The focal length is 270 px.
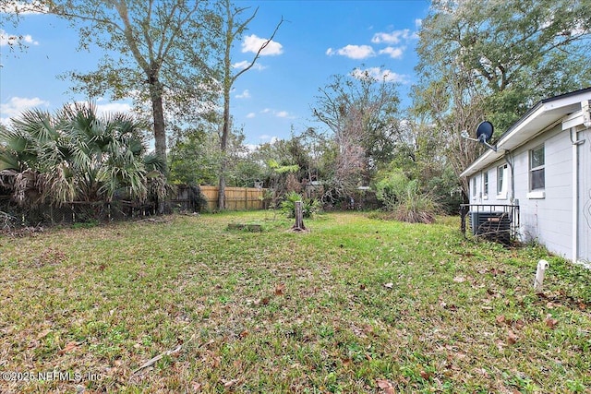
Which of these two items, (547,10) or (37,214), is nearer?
(37,214)

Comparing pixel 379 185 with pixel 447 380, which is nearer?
pixel 447 380

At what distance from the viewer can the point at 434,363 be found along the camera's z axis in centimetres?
210

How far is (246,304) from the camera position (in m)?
3.10

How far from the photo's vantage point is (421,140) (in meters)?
17.0

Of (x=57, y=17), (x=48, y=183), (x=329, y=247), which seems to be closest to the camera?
(x=329, y=247)

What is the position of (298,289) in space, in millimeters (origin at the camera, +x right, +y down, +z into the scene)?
(42, 1201, 3531)

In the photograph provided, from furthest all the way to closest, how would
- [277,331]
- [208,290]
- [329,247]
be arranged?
[329,247]
[208,290]
[277,331]

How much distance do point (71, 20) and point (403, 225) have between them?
13.6 metres

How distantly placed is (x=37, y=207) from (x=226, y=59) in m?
10.4

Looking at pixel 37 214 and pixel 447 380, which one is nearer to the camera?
pixel 447 380

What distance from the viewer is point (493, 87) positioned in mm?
13969

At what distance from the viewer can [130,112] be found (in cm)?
1139

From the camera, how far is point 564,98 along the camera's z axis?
403 cm

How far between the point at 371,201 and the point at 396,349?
1557cm

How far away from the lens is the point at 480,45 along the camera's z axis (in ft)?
44.1

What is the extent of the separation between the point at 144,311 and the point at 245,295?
1082 millimetres

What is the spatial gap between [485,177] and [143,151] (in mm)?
12992

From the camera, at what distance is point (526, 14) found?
1280 cm

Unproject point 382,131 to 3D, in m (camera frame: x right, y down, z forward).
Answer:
(6.38, -4.79, 19.84)

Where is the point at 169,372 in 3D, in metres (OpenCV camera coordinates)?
(-0.92, 1.28, 1.98)

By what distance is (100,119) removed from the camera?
8.19m

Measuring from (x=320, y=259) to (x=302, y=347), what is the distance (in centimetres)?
265
